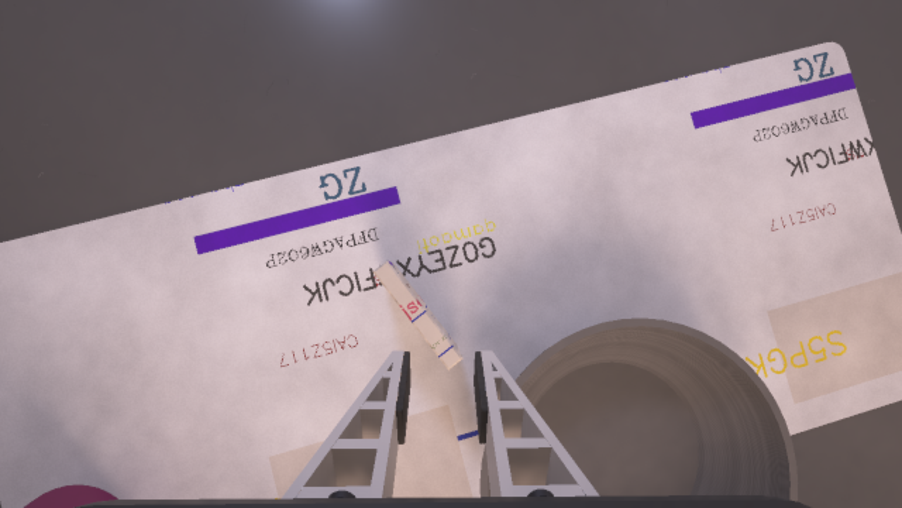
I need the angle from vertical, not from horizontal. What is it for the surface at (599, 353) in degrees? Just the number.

45

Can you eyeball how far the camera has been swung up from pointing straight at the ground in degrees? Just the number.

5

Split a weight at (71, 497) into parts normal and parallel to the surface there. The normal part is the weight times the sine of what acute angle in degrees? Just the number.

0

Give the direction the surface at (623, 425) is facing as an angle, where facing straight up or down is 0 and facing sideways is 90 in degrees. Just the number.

0

